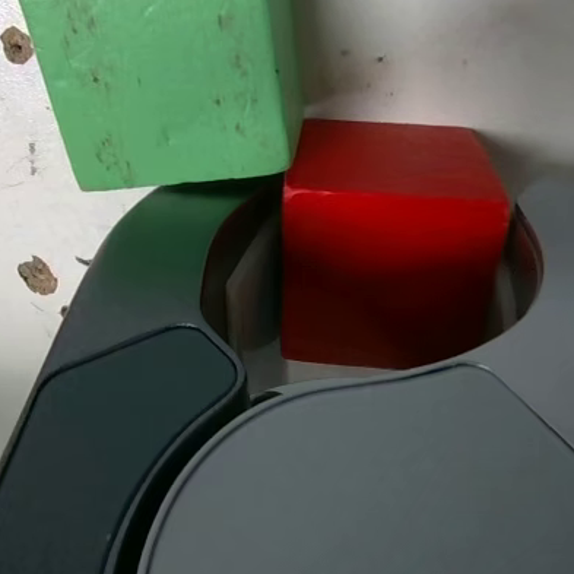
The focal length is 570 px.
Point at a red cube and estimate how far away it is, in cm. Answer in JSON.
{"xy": [398, 206], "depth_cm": 9.6}
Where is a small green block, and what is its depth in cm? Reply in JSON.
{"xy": [164, 44], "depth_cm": 9.0}
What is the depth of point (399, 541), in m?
0.050
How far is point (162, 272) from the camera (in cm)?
8.6
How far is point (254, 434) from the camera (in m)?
0.061
